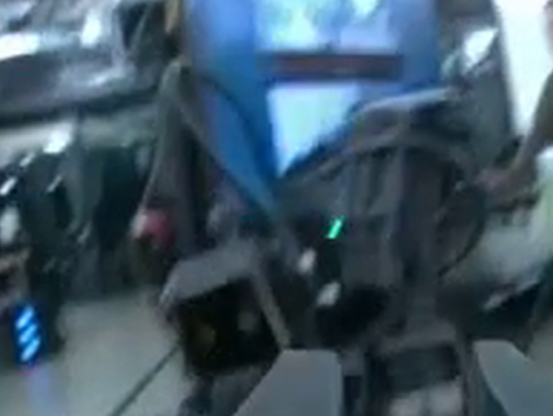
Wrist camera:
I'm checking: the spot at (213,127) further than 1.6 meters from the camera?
nope
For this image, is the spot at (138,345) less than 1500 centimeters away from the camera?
yep
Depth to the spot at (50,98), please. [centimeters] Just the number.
576.6
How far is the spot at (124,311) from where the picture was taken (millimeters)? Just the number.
6140
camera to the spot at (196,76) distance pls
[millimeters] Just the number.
1106
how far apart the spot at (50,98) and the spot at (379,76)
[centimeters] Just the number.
459.1
